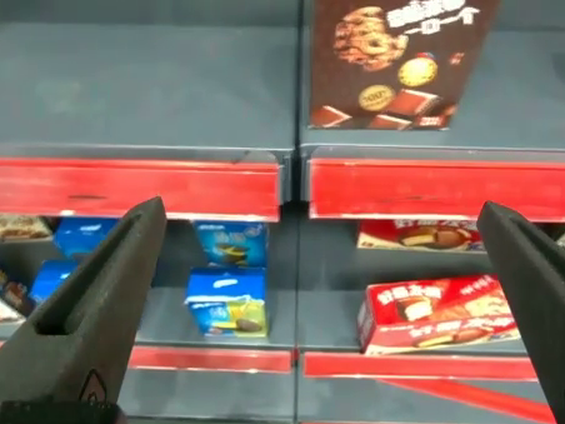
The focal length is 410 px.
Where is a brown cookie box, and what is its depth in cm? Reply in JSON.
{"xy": [399, 63], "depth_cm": 22.7}
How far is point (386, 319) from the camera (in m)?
0.515
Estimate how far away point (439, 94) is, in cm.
24.4
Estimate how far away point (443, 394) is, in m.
0.886
